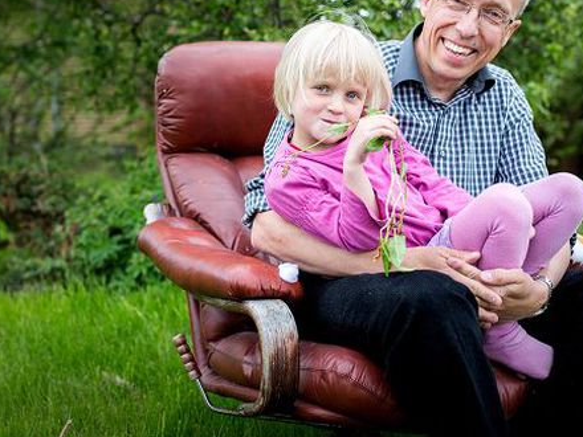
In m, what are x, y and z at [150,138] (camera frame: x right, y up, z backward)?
(-0.97, 0.55, -6.06)

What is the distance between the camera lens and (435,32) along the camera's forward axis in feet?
9.17

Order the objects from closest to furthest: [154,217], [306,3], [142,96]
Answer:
1. [154,217]
2. [306,3]
3. [142,96]

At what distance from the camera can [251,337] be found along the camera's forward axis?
2.50m

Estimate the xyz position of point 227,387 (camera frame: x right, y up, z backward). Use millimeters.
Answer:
(-180, -470, -2492)

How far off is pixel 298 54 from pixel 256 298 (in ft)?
2.23

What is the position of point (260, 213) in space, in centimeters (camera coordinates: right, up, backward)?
(-9, 1, -258)

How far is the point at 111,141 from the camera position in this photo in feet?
21.6

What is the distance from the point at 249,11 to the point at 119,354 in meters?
2.06

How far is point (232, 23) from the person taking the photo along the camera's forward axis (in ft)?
15.4

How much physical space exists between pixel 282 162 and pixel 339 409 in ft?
2.24

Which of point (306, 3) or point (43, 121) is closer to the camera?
point (306, 3)

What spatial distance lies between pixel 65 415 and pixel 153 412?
30cm

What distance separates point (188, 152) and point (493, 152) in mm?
1055

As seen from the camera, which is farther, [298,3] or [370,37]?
[298,3]

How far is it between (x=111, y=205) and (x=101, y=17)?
1.48m

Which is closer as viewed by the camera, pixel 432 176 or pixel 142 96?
pixel 432 176

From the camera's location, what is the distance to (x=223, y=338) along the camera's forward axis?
2.58m

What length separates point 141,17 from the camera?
544 centimetres

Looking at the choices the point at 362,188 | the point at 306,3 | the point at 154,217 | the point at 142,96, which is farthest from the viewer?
the point at 142,96

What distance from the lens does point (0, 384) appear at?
328 cm

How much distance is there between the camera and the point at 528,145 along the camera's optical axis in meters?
2.87

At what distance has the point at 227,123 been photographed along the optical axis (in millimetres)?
3131
